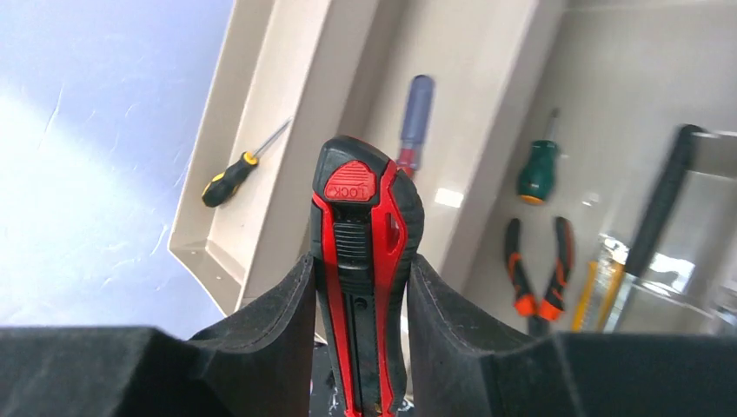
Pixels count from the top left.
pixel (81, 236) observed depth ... 60.1 cm
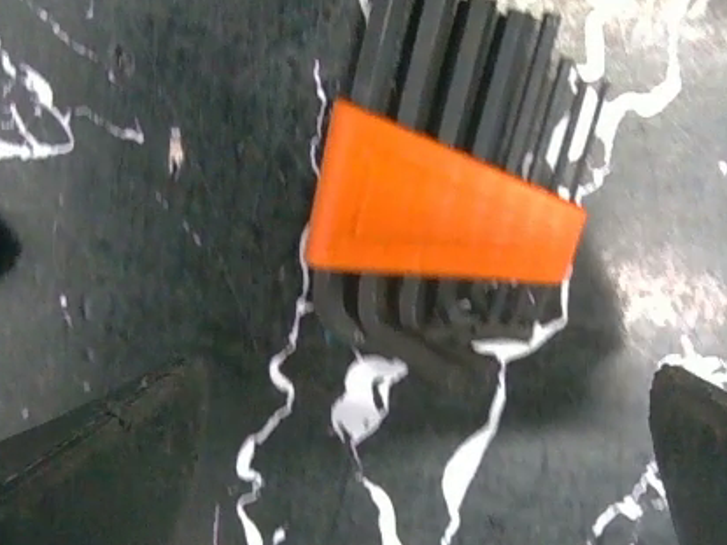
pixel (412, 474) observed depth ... 16.9 cm
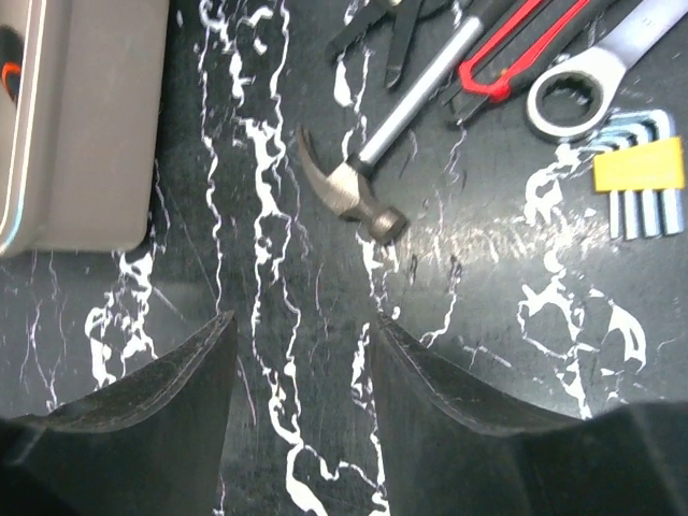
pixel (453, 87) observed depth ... 24.1 cm
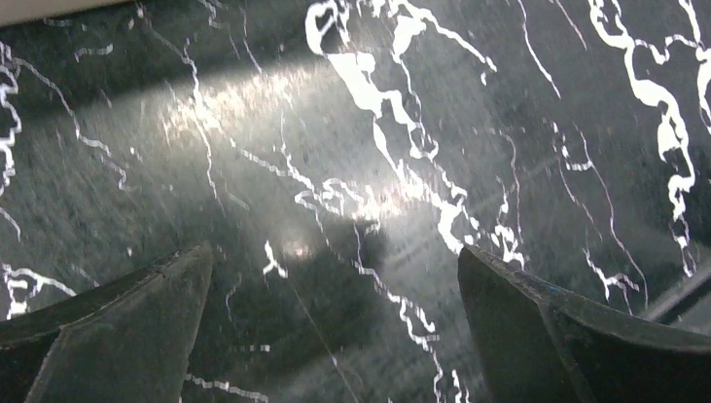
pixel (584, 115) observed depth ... 21.7 cm
